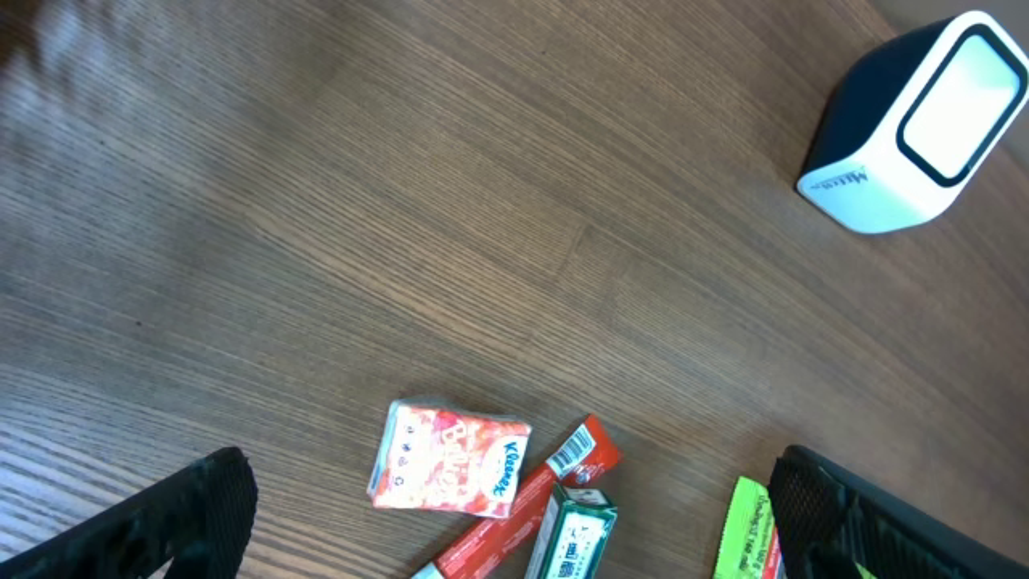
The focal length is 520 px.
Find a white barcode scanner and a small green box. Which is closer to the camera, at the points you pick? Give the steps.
White barcode scanner: pixel (926, 102), depth ≈ 32.1 cm
Small green box: pixel (581, 515), depth ≈ 28.0 cm
Depths: 28.0 < 32.1
Answer: small green box
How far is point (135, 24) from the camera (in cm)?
23.7
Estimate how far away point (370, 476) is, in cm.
27.6
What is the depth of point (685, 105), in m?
0.345
